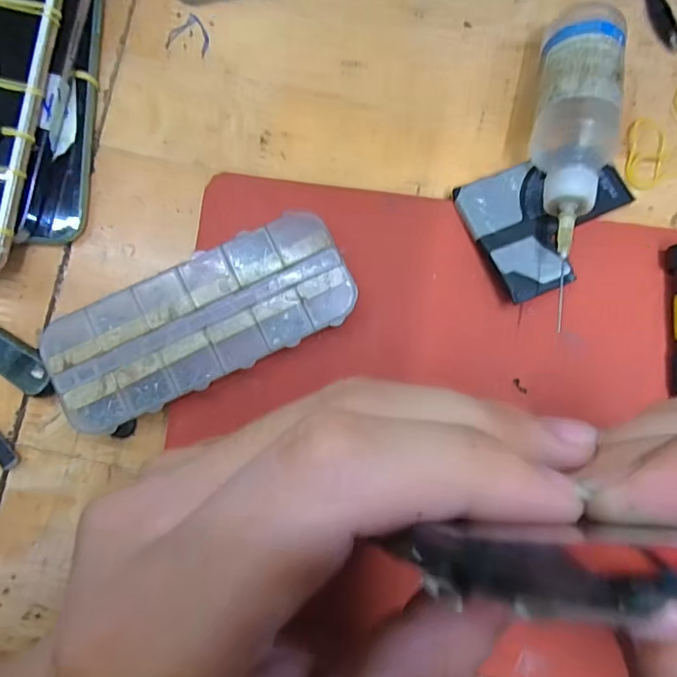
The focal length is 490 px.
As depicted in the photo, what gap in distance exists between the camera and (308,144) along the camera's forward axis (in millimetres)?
227

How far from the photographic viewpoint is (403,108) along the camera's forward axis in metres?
0.231

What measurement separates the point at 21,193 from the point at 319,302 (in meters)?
0.130

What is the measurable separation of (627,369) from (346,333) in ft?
0.404

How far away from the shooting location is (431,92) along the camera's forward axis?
0.233m

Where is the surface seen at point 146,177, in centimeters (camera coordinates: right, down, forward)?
(-8.8, -7.3, 22.4)

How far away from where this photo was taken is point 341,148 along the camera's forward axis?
0.746 feet

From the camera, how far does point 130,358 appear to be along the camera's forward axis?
0.649 feet

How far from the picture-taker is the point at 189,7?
0.232 m

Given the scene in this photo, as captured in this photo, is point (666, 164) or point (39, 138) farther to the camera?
point (666, 164)

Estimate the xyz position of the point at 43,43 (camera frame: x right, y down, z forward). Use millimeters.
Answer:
(-120, -120, 199)

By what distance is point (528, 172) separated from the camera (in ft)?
0.718

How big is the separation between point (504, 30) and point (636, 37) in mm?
65

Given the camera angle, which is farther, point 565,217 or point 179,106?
point 179,106

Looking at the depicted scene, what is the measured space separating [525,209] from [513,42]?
0.089 m

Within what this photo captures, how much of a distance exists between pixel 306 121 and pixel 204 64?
55 millimetres

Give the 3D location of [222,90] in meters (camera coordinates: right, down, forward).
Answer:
(-0.054, -0.116, 0.229)

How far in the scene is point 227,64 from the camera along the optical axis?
0.760 ft

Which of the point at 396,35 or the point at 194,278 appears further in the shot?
the point at 396,35

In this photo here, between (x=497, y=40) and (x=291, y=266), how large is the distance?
0.153m

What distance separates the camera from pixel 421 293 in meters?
0.215
